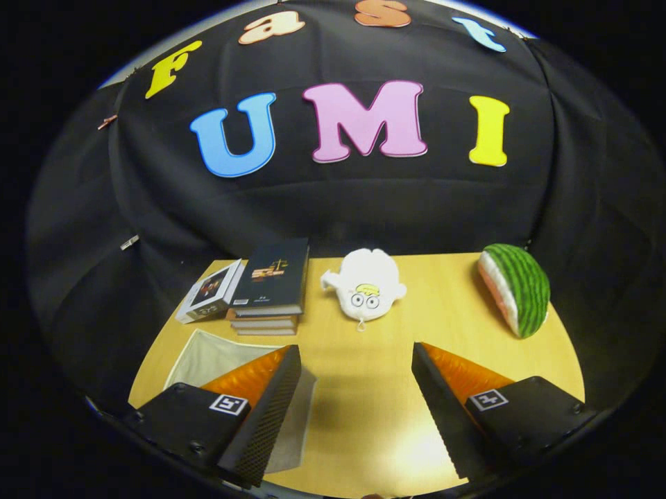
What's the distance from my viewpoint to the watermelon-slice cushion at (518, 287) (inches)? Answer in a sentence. Looking through the camera, the watermelon-slice cushion at (518, 287) is about 13.8 inches away.
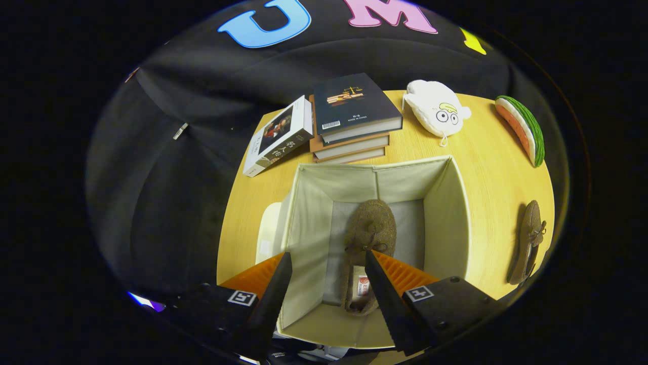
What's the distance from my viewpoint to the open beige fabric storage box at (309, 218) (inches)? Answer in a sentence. Looking through the camera, the open beige fabric storage box at (309, 218) is about 9.4 inches away.
